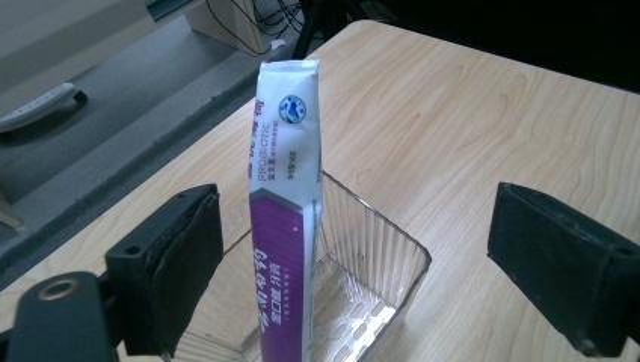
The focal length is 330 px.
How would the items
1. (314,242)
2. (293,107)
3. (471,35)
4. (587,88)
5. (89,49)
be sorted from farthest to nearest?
(471,35), (89,49), (587,88), (314,242), (293,107)

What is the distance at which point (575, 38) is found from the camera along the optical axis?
1.00 m

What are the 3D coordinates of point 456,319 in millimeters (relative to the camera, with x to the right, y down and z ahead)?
(94, 95, 225)

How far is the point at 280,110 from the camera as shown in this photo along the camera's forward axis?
0.480 ft

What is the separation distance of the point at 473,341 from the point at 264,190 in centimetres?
17.3

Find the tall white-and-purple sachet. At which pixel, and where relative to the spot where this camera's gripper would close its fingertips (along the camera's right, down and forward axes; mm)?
(287, 219), offset (-26, 12, 52)

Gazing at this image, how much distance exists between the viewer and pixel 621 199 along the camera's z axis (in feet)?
0.85

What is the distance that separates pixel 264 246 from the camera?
16.6 cm

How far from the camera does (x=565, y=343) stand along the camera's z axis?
0.683 feet

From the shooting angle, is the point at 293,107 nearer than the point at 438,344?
Yes

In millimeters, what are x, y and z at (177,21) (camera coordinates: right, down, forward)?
(-835, -932, 1900)

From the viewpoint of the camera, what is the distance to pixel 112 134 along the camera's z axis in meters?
1.36

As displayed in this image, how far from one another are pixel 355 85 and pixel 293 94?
0.876 ft

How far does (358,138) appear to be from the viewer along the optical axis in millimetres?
340

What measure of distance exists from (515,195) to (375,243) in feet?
0.35

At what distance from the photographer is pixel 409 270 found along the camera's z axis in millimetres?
172

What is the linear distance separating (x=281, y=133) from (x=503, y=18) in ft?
4.18

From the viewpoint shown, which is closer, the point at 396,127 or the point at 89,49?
the point at 396,127
